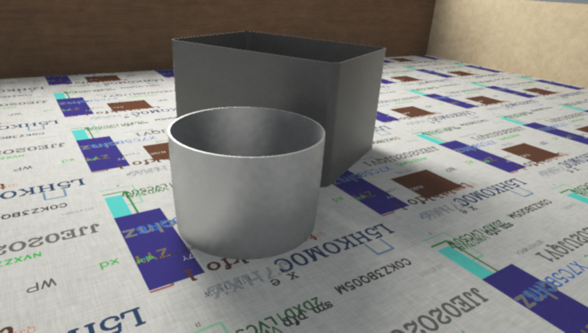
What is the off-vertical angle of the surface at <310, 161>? 0 degrees
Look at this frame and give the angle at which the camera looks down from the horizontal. 24 degrees
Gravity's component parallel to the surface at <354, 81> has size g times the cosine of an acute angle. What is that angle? 0 degrees
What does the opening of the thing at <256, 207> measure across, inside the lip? 13.9 cm
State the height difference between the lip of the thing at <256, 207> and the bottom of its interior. 9.1 cm
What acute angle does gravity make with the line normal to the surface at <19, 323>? 0 degrees
